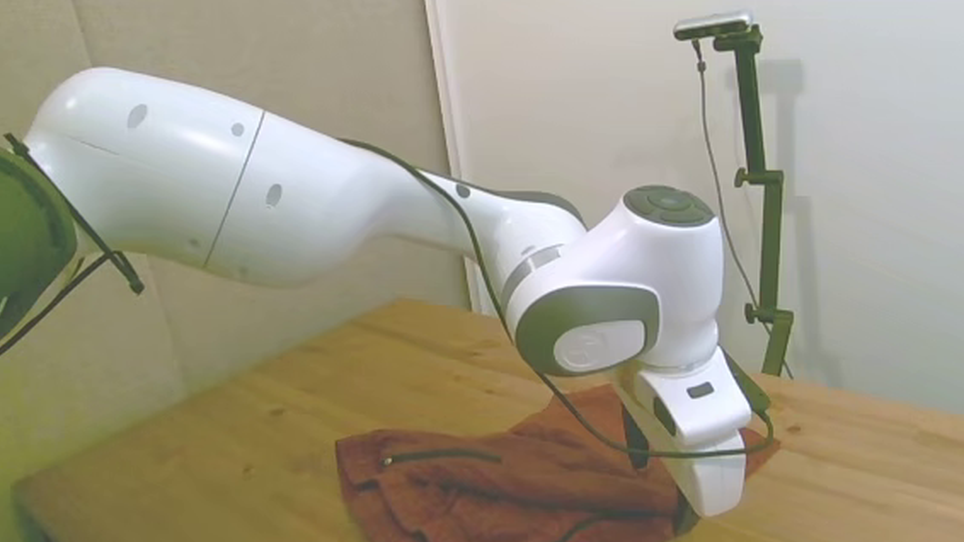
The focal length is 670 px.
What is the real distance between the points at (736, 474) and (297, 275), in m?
0.370
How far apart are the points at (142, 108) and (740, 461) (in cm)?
48.4
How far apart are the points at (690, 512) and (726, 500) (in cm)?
8.2
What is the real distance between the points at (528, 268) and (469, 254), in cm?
8.9
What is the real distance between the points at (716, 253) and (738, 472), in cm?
17.9
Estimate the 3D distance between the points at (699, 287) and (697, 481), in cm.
15.7
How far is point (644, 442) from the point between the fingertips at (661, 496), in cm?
5.4
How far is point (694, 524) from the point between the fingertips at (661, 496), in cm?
5.5
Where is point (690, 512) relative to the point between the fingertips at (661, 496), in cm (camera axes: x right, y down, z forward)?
0.9, -1.5, -7.2
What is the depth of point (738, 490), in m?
0.532
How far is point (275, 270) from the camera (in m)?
0.399
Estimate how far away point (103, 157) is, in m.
0.356
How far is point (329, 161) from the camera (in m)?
0.409
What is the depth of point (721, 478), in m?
0.521
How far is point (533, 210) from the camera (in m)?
0.567
